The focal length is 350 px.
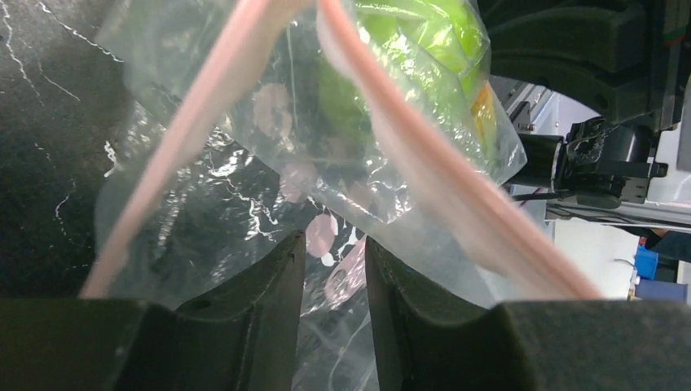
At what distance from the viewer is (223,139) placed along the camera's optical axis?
15.4cm

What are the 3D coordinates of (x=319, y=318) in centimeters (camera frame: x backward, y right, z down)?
(-22.9, -1.3, 7.8)

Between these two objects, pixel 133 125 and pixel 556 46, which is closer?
pixel 133 125

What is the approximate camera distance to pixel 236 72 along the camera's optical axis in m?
0.150

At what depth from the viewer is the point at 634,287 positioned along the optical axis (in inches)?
99.69

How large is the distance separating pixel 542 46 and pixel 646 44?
0.039 metres

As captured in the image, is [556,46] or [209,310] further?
[556,46]

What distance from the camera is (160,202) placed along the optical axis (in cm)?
13.9

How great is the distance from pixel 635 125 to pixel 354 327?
32.6cm

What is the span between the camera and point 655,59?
0.132 meters

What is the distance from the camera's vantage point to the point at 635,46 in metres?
0.132

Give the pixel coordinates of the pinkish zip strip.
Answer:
(456, 195)

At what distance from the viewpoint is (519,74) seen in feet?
0.594

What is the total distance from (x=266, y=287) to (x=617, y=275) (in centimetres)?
321.0

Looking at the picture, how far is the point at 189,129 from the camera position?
141mm

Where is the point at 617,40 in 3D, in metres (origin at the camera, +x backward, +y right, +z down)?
(-0.132, 0.106, -0.060)

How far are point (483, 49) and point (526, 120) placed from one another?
1.273ft

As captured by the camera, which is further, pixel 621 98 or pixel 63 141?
pixel 621 98
